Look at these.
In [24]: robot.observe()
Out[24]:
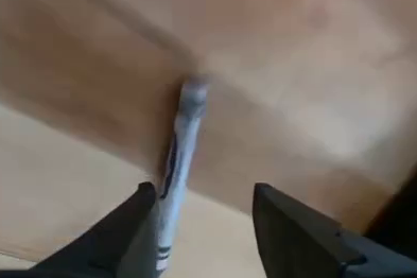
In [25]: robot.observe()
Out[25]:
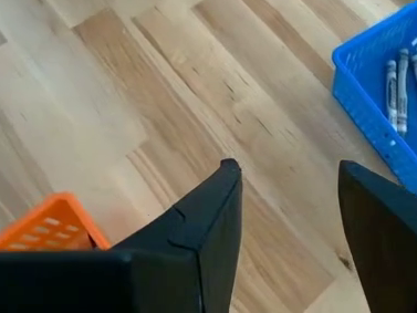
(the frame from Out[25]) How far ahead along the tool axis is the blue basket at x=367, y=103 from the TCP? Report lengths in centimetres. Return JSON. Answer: {"result_cm": 14.3}
